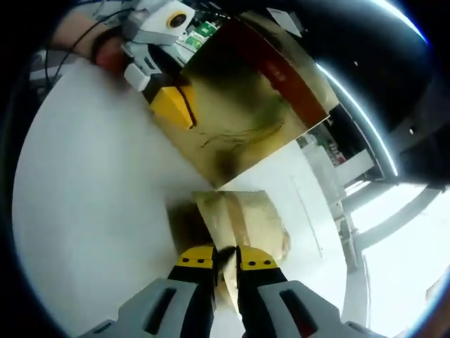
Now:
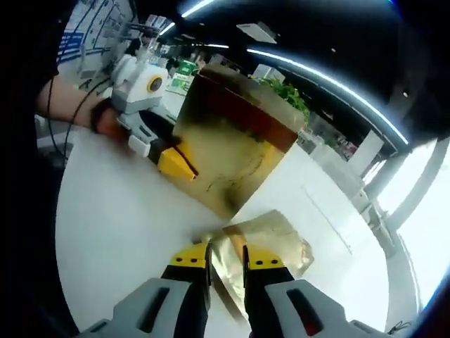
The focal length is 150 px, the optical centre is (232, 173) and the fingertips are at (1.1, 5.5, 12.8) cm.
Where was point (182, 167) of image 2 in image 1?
[181, 111]
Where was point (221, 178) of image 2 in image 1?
[225, 136]
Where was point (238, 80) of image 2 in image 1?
[281, 36]
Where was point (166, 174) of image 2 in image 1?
[158, 117]
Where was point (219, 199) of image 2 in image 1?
[211, 161]
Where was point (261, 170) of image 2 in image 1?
[275, 138]
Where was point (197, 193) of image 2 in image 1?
[188, 148]
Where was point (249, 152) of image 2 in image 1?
[269, 114]
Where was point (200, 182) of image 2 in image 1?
[196, 135]
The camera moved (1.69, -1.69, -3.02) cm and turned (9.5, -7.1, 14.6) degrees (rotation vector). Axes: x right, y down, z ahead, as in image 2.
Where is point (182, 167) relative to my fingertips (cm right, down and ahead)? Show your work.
Same point in image 1: (181, 111)
Lens distortion: too large to triangulate
Estimated depth ≈ 16.8 cm
Right of the camera ≈ -5.8 cm
Down from the camera ≈ -0.7 cm
Offset = (right, down, depth) − fingertips = (-5.8, -0.7, 16.8) − (1.1, 5.5, 12.8) = (-6.9, -6.2, 4.0) cm
Between the fingers? no
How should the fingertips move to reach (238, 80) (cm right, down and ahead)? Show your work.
Same point in image 1: (281, 36)
Lens distortion: noticeable, but triangulation still works here
Without the rotation = (281, 36) rotated by (-9.5, 7.1, -14.6) degrees = (264, 64)
Shift in x = 264 − 238 = 26 px
Pixels from centre = 264 − 232 = 32 px
Depth = (focal length × move right − pixels from centre × move ahead) ÷ shift = (150 × 1.69 − 32 × (-3.02)) ÷ 26 = (253.5 − (-96.64)) ÷ 26 = 350.14 ÷ 26 = 13.5 cm
Right of the camera ≈ 0.7 cm
Down from the camera ≈ -9.8 cm
Offset = (right, down, depth) − fingertips = (0.7, -9.8, 13.5) − (1.1, 5.5, 12.8) = (-0.4, -15.3, 0.7) cm
Between the fingers? no
